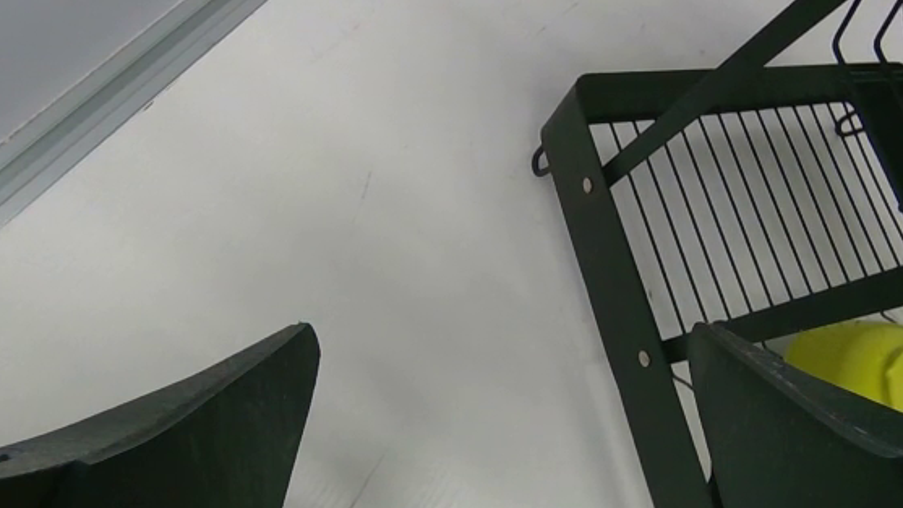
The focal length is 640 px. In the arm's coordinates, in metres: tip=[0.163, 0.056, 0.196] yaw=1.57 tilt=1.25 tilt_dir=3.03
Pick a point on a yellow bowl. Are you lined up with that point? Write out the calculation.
Yellow bowl: at (885, 369)
Going straight down, the gripper lands at: (389, 421)
Offset right in the image ≈ 0.255 m
Offset up in the image ≈ 0.028 m
Image right, in the arm's axes = (cos(yaw), sin(yaw)) = (cos(1.57), sin(1.57)) = (0.001, 1.000)
Image up, in the arm's axes = (-sin(yaw), cos(yaw)) = (-1.000, 0.001)
Move = offset right × image right + offset up × image up = 0.255 × (0.001, 1.000) + 0.028 × (-1.000, 0.001) = (-0.028, 0.255) m
Target = tip + move = (0.163, 0.056) + (-0.028, 0.255) = (0.135, 0.311) m
Length of the move = √((-0.028)² + 0.255²) = 0.257 m
Lined up (within 0.02 m)? 0.257 ≥ 0.02, so no
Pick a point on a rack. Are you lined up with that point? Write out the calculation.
Rack: at (764, 205)
Going straight down, the gripper lands at: (389, 421)
Offset right in the image ≈ 0.252 m
Offset up in the image ≈ 0.156 m
Image right, in the arm's axes = (cos(yaw), sin(yaw)) = (cos(1.57), sin(1.57)) = (0.001, 1.000)
Image up, in the arm's axes = (-sin(yaw), cos(yaw)) = (-1.000, 0.001)
Move = offset right × image right + offset up × image up = 0.252 × (0.001, 1.000) + 0.156 × (-1.000, 0.001) = (-0.156, 0.252) m
Target = tip + move = (0.163, 0.056) + (-0.156, 0.252) = (0.007, 0.308) m
Length of the move = √((-0.156)² + 0.252²) = 0.296 m
Lined up (within 0.02 m)? 0.296 ≥ 0.02, so no
